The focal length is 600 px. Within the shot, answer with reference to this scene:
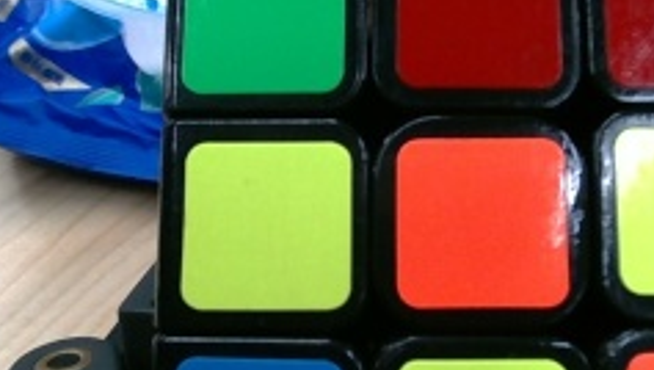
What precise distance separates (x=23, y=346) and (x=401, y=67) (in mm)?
171

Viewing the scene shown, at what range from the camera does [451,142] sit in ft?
0.225

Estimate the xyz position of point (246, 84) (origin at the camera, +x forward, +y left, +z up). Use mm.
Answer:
(73, 9, 12)

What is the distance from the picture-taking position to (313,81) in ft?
0.237

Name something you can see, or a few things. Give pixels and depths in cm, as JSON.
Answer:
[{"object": "cube", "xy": [481, 225], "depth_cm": 6.7}]

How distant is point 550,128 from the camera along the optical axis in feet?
0.220

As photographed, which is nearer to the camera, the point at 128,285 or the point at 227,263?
the point at 227,263

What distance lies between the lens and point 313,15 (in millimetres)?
73

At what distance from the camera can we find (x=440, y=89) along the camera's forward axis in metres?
0.070

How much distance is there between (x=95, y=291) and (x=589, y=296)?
0.591ft

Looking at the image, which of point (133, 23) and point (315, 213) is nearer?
point (315, 213)

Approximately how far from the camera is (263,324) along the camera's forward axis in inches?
2.73

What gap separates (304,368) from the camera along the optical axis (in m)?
0.067

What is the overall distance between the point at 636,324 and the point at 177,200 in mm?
55

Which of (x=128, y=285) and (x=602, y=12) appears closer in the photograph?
(x=602, y=12)

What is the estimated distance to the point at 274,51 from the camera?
7.4cm

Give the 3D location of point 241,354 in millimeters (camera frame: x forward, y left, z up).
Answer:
(69, 10, -20)
